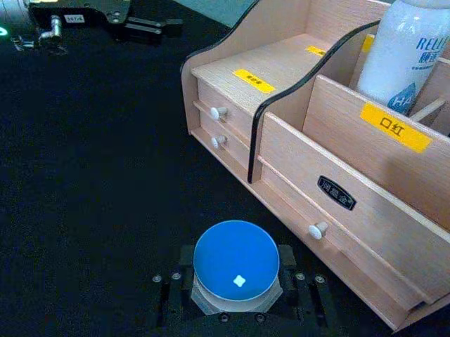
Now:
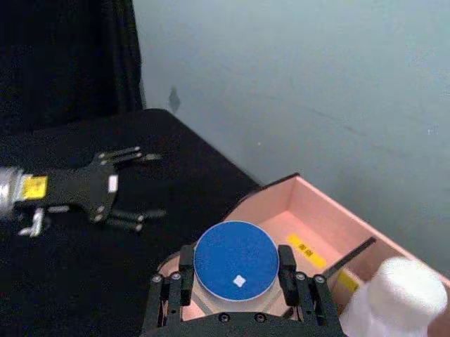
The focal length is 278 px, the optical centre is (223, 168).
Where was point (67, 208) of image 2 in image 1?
[83, 19]
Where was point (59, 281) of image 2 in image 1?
[85, 118]
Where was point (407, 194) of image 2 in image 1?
out of view
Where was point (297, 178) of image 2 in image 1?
out of view
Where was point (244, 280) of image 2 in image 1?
moved
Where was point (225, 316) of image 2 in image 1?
on the gripper
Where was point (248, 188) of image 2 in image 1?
hidden
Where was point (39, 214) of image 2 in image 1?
[55, 20]
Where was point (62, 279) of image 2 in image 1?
[87, 116]
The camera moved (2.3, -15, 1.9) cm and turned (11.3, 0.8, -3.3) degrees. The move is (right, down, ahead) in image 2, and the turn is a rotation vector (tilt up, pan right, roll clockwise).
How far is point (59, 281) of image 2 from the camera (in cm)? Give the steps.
In image 1: (85, 118)
Lens distortion: small
With the camera's turn undone = (85, 118) rotated by (-11.3, -0.8, 3.3) degrees = (84, 165)
Parallax in y = 165 - 281 = -116 px
Pixels from centre = 165 - 168 = -3 px
Depth = (focal length * move down - pixels from centre * move ahead) / parallax = (278 * (-15) - (-3) * 1.9) / (-116) = (-4170 - (-5.7)) / (-116) = -4164.3 / (-116) = 35.9 cm
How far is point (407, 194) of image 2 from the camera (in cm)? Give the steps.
In image 1: out of view, so can't triangulate
Depth ≈ 32.2 cm
